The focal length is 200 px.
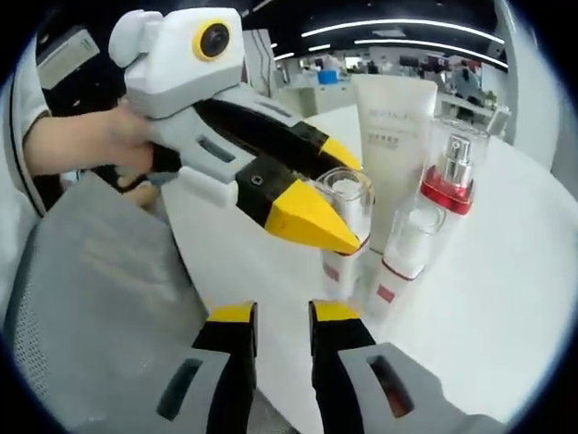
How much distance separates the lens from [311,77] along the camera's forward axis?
2.670 m

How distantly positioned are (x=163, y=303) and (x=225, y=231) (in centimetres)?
14.8

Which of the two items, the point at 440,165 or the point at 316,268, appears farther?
the point at 316,268

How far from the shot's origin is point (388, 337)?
0.139m

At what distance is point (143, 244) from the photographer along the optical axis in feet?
0.866

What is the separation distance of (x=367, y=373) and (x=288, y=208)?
0.233 ft

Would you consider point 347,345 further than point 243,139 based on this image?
No

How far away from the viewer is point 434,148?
0.093m

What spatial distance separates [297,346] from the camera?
0.153m

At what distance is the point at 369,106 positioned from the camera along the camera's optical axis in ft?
0.364

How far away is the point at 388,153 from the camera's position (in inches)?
4.73

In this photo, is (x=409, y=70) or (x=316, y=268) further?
(x=409, y=70)

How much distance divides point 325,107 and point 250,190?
3.096 metres

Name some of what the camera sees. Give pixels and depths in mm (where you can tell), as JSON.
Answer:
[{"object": "tall white tube", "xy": [390, 151], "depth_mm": 119}, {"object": "smaller white bottle", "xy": [404, 255], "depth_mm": 99}, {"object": "red-collared pump bottle", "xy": [452, 171]}, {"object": "clear-capped bottle", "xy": [358, 214]}]

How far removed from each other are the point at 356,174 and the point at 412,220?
4.1 centimetres

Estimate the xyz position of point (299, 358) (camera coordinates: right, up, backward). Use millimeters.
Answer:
(10, -128, -143)

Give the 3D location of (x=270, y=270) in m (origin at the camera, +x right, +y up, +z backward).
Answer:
(-0.022, -0.064, -0.227)

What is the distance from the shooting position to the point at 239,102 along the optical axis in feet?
0.378
